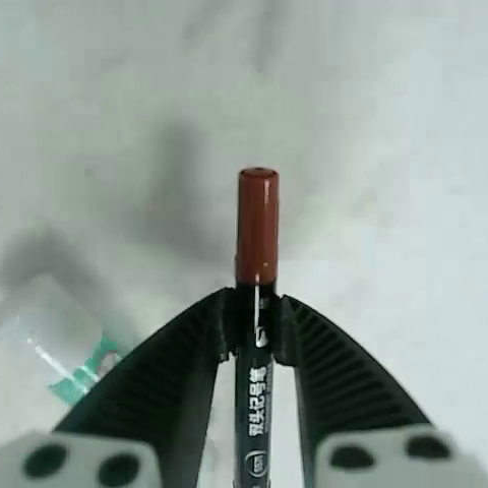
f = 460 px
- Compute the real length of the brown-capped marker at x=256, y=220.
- At full length, the brown-capped marker at x=256, y=220 measures close to 0.030 m.
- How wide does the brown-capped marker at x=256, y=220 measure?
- In reality, the brown-capped marker at x=256, y=220 is 0.011 m wide.
